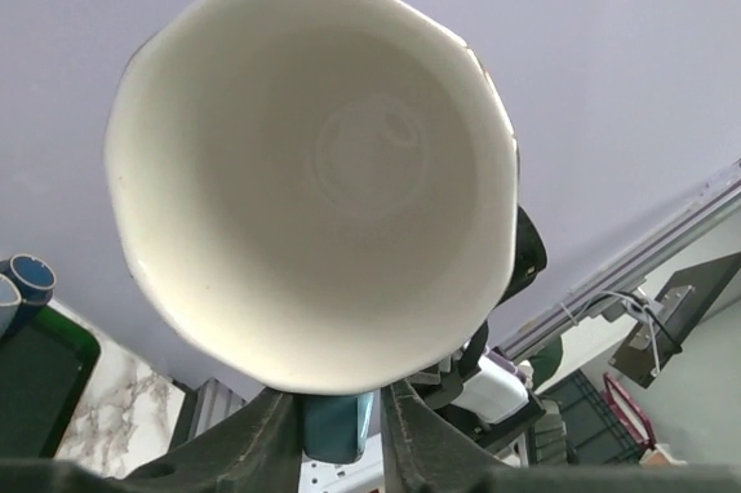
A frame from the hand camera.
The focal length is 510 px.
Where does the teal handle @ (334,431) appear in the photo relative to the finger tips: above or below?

below

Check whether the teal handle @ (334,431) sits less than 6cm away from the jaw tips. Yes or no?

yes

